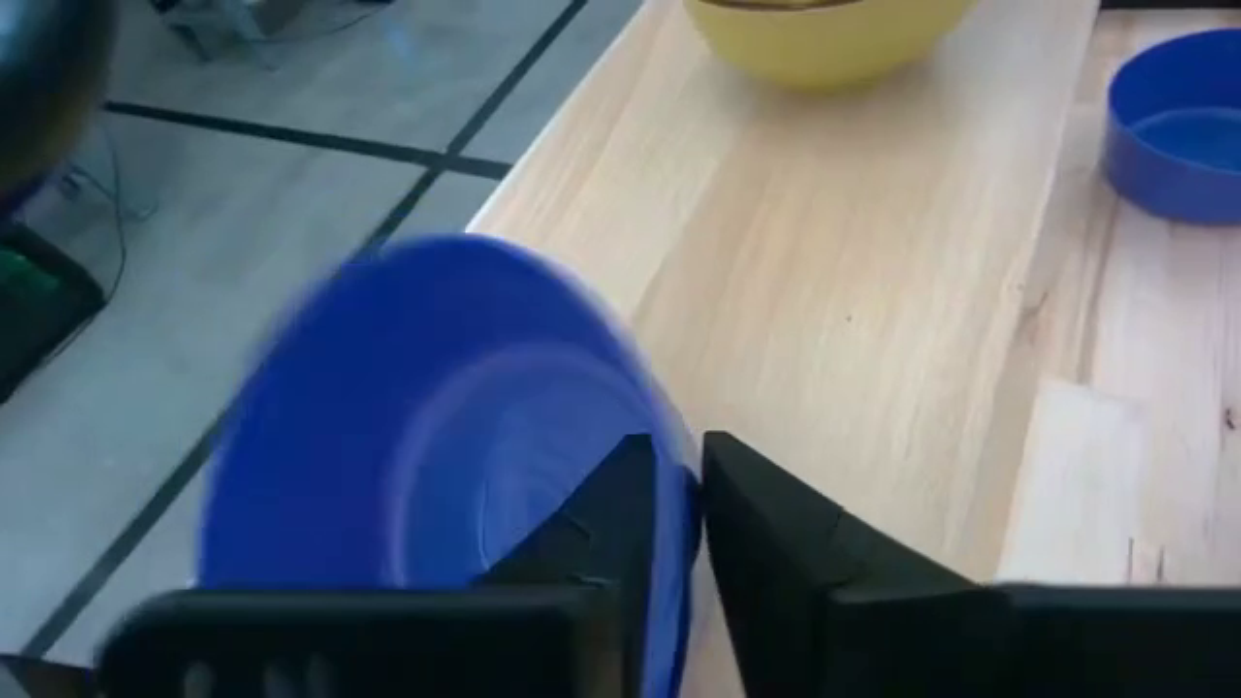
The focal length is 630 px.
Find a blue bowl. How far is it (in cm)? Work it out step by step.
Position in the image: (1174, 95)
Edges: (1172, 41), (1172, 218)
Size in pixels = 218 - 41 = 177 px
Real size: about 10.3 cm
Distance from the camera = focal length * real size / size in pixels = 630 * 10.3 / 177 = 36.7 cm
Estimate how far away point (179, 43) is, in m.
2.828
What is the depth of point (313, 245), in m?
1.718
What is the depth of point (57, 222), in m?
2.169
